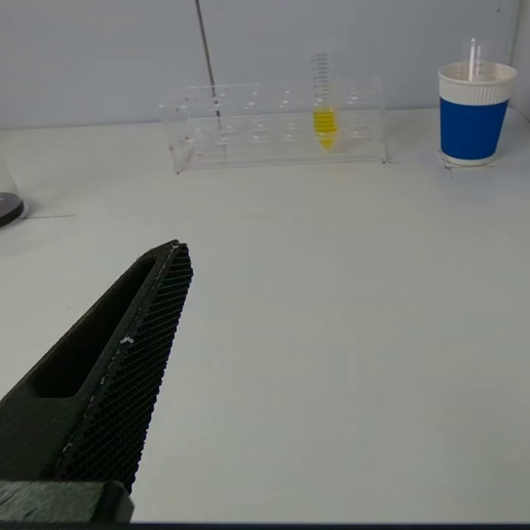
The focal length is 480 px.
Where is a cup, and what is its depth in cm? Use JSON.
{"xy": [475, 87], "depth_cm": 45.3}
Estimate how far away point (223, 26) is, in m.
0.607
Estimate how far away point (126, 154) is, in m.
0.583
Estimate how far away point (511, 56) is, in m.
0.641
